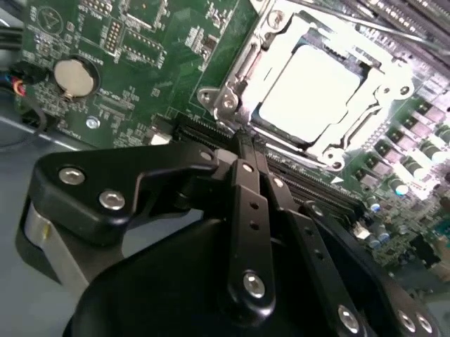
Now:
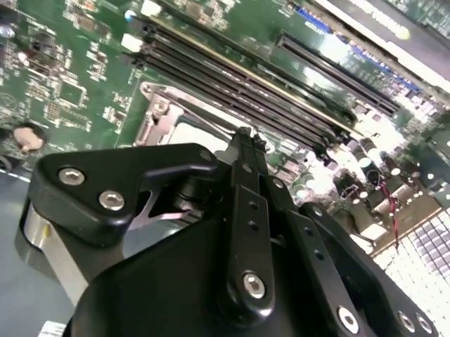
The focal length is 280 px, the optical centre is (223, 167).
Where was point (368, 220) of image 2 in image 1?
out of view
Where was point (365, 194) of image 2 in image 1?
out of view
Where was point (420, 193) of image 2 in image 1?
out of view
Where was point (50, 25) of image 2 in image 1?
out of view
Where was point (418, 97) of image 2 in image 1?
out of view
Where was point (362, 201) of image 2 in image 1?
out of view
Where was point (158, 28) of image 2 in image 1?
out of view
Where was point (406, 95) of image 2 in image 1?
out of view
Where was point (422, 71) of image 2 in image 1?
out of view
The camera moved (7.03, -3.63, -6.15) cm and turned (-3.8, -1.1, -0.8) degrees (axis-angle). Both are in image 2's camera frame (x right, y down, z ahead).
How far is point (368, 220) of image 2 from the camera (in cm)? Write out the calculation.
In image 1: out of view, so can't triangulate
Depth by eye: about 21.7 cm
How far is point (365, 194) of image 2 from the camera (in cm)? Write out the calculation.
In image 1: out of view, so can't triangulate
Depth by eye: about 21.5 cm
